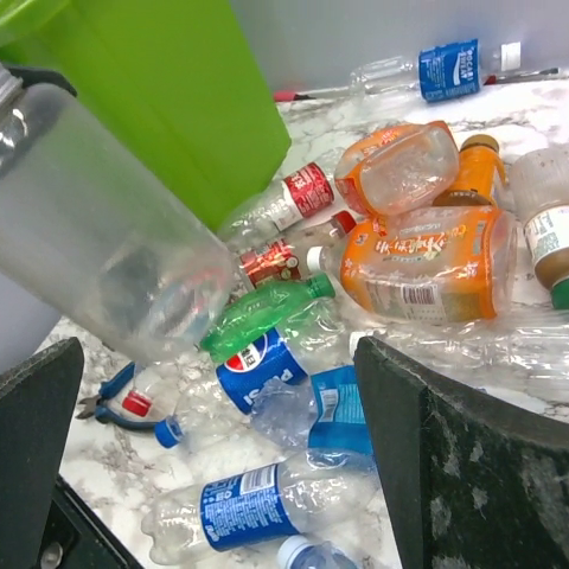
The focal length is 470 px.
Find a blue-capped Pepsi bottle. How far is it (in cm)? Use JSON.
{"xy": [308, 343], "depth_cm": 45.9}
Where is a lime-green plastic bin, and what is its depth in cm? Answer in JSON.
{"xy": [166, 71], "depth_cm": 53.6}
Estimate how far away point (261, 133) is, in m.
0.688
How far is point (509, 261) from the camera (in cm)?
39.5
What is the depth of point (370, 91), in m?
0.697
